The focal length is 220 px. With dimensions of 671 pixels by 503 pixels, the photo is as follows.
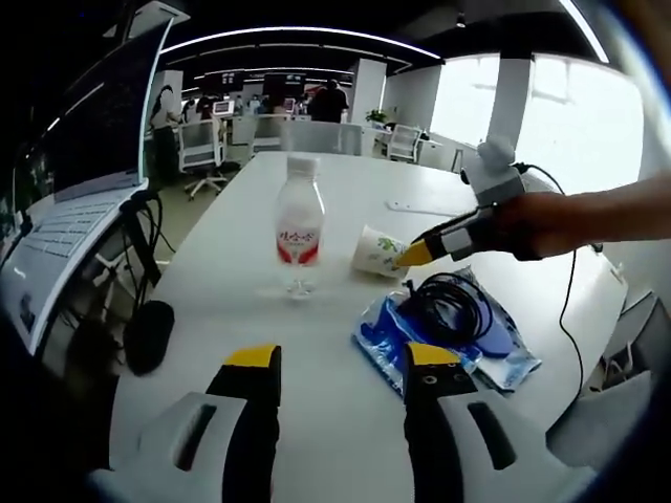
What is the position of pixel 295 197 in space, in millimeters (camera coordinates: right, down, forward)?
(-45, -50, 203)

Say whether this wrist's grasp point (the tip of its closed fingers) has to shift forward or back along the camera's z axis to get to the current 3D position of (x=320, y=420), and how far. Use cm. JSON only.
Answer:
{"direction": "forward", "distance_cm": 3.3}

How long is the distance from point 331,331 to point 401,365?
8.8 cm

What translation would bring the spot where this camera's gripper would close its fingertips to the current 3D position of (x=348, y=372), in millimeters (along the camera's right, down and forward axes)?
(9, 77, 81)

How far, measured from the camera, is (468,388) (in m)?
0.062

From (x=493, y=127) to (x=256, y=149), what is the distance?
325.8 centimetres

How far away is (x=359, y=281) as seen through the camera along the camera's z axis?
321mm

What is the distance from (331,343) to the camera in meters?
0.232

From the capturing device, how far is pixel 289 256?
231 mm

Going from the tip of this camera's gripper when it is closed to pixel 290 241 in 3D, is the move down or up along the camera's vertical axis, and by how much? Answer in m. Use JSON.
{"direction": "up", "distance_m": 0.059}

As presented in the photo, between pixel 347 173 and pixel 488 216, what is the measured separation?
2.050ft

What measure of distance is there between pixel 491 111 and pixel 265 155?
3.360m

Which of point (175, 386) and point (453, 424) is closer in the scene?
point (453, 424)

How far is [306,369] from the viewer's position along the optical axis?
0.662ft

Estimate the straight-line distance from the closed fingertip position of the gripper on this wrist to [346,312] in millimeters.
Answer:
150

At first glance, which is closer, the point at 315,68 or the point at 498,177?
the point at 498,177

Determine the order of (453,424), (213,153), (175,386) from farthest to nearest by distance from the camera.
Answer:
(213,153) → (175,386) → (453,424)

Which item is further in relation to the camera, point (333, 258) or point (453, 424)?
point (333, 258)

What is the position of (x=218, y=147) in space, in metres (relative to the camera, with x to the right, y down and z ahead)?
(-1.368, -1.130, 1.974)

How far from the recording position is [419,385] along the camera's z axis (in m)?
0.072

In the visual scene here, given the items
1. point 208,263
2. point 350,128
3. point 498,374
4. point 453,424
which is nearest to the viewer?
point 453,424

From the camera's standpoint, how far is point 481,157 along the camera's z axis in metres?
0.199

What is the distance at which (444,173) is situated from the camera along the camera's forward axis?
106.9 cm

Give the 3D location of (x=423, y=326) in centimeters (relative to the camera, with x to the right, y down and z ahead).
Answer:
(9.6, 9.2, 24.3)

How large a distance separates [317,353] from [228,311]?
123mm

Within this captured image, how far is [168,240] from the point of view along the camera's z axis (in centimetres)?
147.3

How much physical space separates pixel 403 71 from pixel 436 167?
385.6 centimetres
